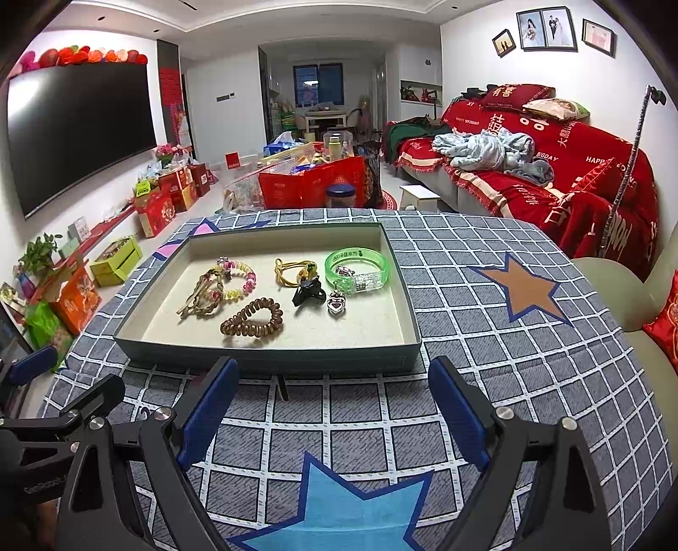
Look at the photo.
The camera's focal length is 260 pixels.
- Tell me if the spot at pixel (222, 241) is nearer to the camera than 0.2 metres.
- No
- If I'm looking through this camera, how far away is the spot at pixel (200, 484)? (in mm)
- Estimated at 129 millimetres.
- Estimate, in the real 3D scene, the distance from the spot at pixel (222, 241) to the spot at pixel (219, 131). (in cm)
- Just about 476.5 centimetres.
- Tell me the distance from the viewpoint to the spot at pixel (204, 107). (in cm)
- Approximately 342.1 centimetres.
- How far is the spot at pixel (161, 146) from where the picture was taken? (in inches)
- Looks like 89.6 inches.
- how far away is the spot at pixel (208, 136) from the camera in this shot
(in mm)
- About 3754 millimetres.
